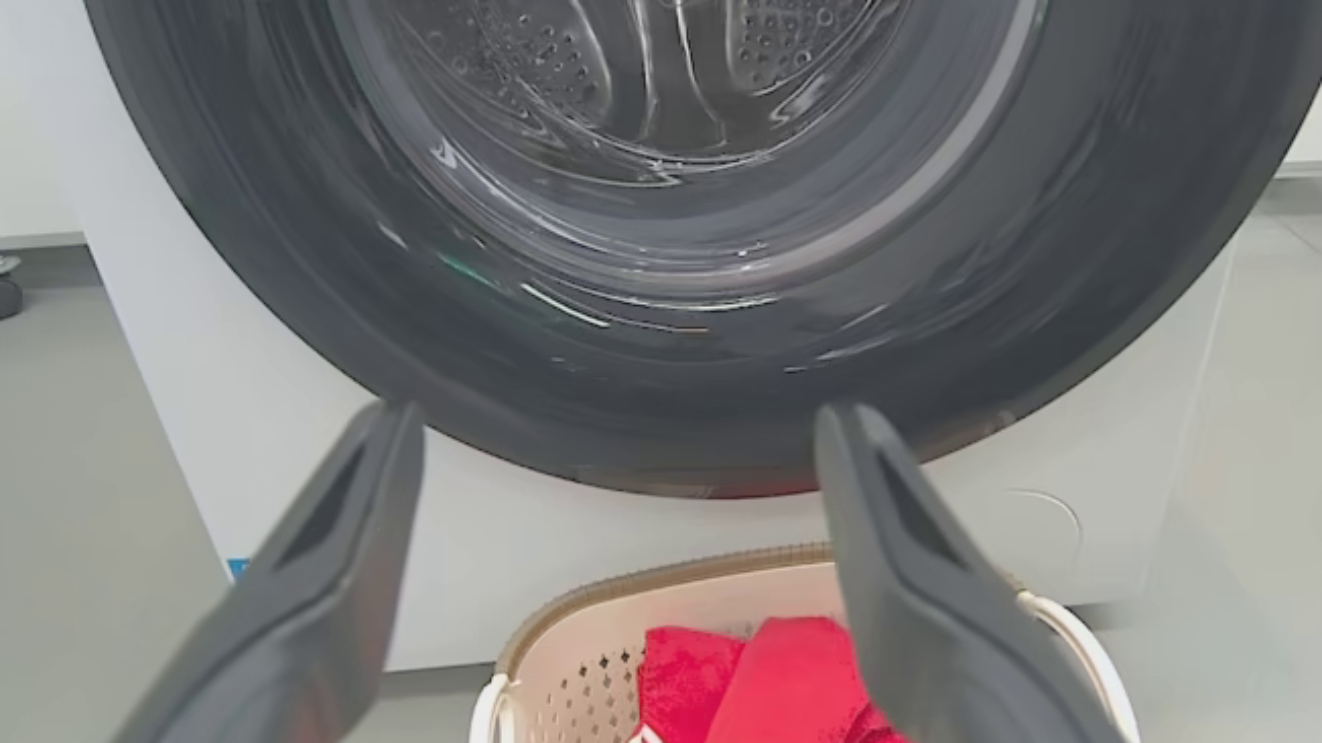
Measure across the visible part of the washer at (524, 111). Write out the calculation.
Physical span: about 51.8 cm
Edge pixels: (47, 111), (1304, 111)
Span in pixels = 1304 - 47 = 1257 px
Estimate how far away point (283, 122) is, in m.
0.435
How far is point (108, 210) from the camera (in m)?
0.469
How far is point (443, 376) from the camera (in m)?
0.481
